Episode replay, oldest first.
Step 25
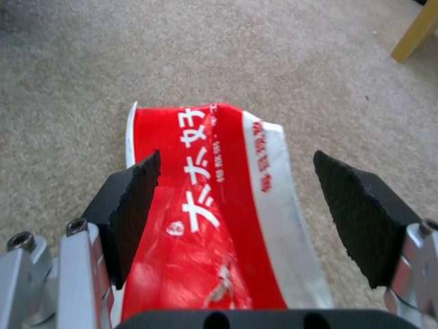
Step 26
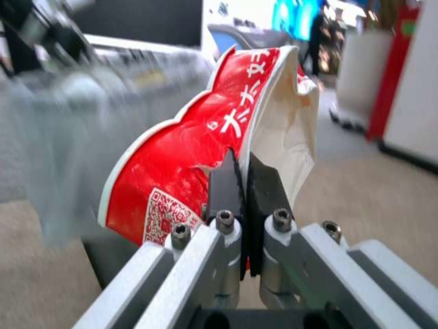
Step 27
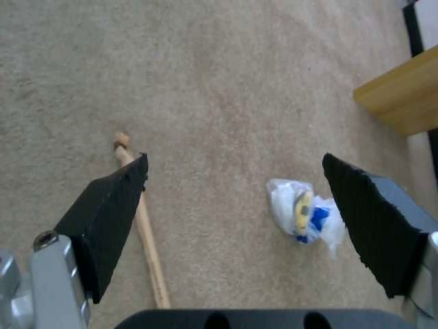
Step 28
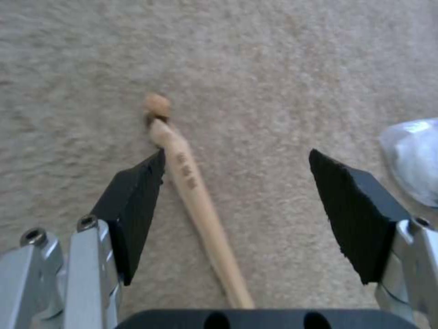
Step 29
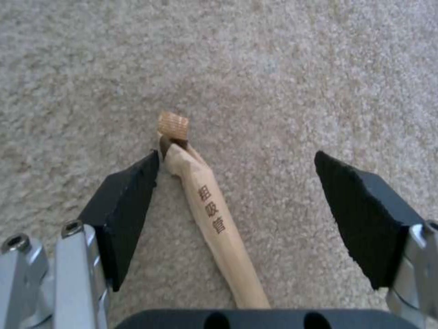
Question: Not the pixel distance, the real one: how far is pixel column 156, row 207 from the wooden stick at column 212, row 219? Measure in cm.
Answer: 3.2 cm

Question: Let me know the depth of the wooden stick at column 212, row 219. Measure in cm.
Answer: 11.8 cm

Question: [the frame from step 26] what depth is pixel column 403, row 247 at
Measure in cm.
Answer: 54.7 cm

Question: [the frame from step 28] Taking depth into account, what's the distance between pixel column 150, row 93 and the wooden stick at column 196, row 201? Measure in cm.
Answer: 7.1 cm

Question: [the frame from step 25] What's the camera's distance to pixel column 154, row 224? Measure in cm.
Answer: 13.4 cm

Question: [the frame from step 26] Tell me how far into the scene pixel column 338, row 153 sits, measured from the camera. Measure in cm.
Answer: 111.4 cm

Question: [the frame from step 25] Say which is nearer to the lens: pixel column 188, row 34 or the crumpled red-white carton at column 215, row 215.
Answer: the crumpled red-white carton at column 215, row 215

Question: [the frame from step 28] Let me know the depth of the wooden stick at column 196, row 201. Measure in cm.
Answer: 15.1 cm

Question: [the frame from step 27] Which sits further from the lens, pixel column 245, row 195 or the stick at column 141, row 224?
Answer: pixel column 245, row 195

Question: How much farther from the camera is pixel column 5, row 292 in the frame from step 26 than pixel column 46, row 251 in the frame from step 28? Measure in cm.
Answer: 27.0 cm

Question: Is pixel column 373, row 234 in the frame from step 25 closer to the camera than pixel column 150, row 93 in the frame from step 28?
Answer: yes

